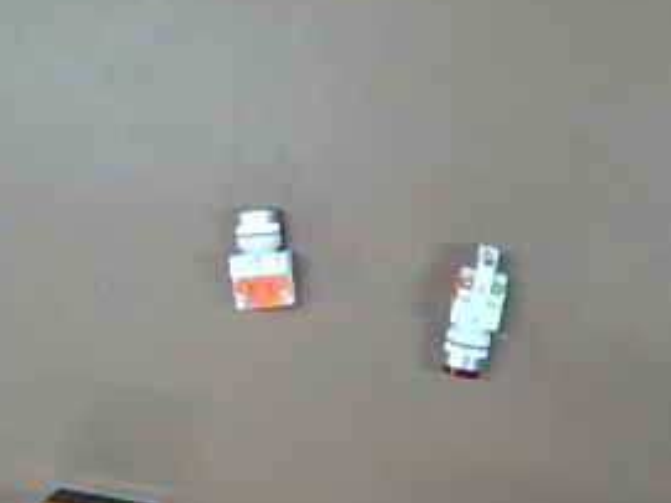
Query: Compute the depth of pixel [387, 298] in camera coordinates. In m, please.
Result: 0.630 metres
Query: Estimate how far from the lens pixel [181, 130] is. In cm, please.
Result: 63.3 centimetres
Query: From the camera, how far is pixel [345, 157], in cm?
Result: 62.7 centimetres
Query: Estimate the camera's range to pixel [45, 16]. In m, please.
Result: 0.635 metres
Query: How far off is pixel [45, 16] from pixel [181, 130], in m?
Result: 0.110 metres
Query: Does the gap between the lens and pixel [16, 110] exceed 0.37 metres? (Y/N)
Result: Y
